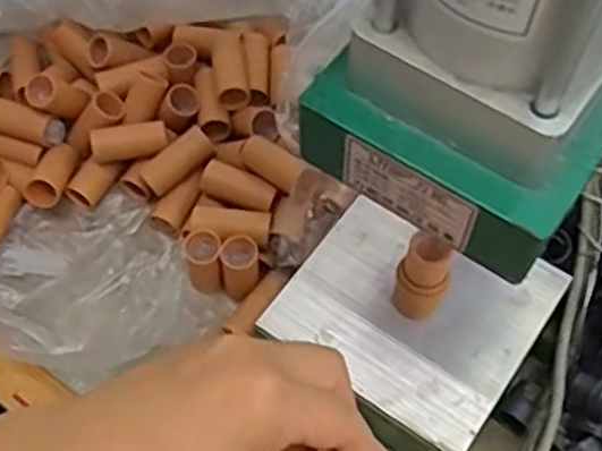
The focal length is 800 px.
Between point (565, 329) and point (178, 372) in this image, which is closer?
point (178, 372)

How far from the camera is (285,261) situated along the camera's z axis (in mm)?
447

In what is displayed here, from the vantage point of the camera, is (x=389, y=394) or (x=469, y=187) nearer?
(x=469, y=187)

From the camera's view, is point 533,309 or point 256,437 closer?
point 256,437

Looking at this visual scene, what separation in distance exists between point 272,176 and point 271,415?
214mm

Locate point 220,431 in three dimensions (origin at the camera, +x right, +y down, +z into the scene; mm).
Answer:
(-27, 70, 272)

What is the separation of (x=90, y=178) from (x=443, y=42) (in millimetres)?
315

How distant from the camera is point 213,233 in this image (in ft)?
1.48

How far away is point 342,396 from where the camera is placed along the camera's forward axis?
32.2 centimetres

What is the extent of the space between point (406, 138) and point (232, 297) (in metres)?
0.23

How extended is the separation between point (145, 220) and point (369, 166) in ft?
0.84

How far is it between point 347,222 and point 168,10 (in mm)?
194

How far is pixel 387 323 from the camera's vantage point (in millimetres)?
420

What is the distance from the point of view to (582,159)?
10.08 inches

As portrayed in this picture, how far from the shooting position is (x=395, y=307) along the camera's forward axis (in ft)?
1.38

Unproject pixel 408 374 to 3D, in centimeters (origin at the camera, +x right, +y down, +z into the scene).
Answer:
(5.3, 7.4, 40.0)

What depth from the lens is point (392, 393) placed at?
1.300ft

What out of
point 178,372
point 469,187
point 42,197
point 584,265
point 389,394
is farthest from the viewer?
point 42,197

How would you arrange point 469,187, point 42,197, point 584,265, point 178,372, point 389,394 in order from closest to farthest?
1. point 469,187
2. point 178,372
3. point 389,394
4. point 584,265
5. point 42,197

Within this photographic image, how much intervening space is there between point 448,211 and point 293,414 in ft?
0.29

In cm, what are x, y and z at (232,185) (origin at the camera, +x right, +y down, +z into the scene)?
(-4.0, -2.4, 47.6)

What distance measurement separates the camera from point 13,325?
43.3 centimetres

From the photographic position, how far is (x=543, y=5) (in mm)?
206
